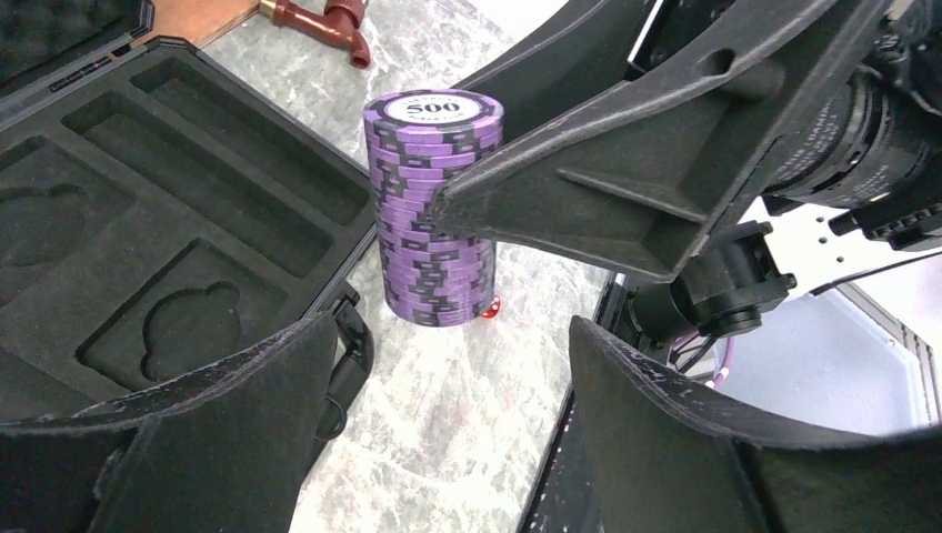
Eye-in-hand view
How far is the red-brown fitting near (331,27) from my fingertips? (in centimeters) A rough figure will do. Tell me briefly.
Answer: The red-brown fitting near (331,27) sits 42 cm from the gripper's fingertips.
